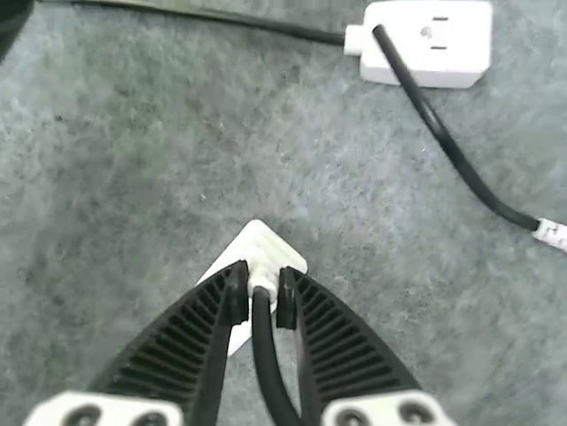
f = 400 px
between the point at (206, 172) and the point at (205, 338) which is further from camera The point at (206, 172).
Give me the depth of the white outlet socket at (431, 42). About 15.8cm.
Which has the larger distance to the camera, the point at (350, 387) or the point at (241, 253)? The point at (241, 253).
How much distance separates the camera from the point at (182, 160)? About 17.0cm.
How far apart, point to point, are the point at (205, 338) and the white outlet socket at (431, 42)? About 13.7cm.
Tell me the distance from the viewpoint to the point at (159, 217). About 16.9cm.
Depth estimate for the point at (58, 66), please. About 16.7cm.
